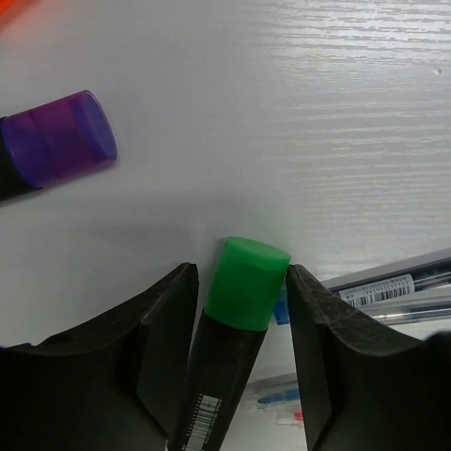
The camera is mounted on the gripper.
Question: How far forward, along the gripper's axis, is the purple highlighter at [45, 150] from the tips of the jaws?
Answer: Roughly 19 millimeters.

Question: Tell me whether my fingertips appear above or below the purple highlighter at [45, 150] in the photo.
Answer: Below.

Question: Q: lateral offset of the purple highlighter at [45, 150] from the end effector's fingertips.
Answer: Left: 66 millimeters.

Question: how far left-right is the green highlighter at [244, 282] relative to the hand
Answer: Right: 2 millimeters.

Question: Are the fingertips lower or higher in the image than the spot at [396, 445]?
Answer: Higher.

